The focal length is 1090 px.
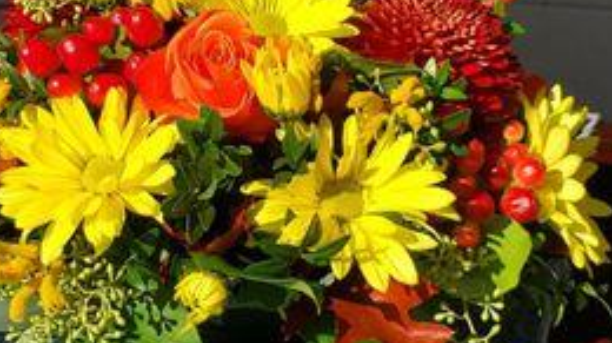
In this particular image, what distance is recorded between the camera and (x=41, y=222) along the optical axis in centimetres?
45

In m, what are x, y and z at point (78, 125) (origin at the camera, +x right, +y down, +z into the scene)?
(-0.10, -0.02, 0.46)

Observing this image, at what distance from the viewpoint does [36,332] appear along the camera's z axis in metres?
0.49

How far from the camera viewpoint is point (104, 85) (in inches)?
19.2

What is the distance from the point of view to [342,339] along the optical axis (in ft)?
1.71

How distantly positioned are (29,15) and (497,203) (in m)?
0.25

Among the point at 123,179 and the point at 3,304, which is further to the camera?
the point at 3,304

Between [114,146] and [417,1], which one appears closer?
[114,146]

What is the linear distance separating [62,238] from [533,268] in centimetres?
26

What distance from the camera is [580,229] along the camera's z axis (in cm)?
56

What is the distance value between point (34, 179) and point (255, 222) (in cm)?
10

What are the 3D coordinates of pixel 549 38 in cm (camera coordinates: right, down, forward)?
(48, -26, 221)

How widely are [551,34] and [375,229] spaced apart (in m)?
1.81

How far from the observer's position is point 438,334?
0.52 m

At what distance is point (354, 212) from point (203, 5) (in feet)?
0.41

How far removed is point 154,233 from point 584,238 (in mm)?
220

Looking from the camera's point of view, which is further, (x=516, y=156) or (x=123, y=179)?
(x=516, y=156)

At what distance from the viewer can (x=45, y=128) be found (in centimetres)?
46

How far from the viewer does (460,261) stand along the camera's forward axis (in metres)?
0.53

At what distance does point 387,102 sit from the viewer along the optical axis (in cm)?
51

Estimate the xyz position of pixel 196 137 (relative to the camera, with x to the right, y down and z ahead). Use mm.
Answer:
(-48, -15, 475)
